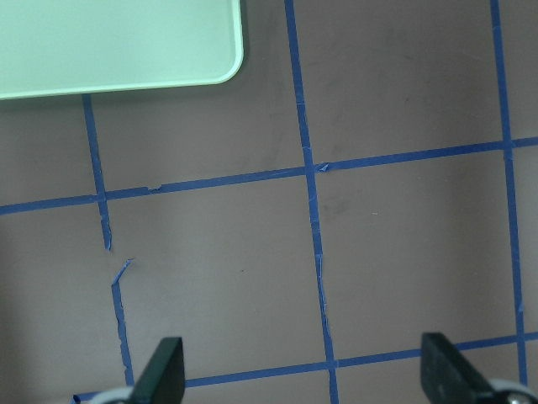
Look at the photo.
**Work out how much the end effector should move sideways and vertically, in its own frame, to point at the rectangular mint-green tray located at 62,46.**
24.8 centimetres left and 20.3 centimetres up

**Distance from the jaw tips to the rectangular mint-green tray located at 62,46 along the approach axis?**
29.5 centimetres

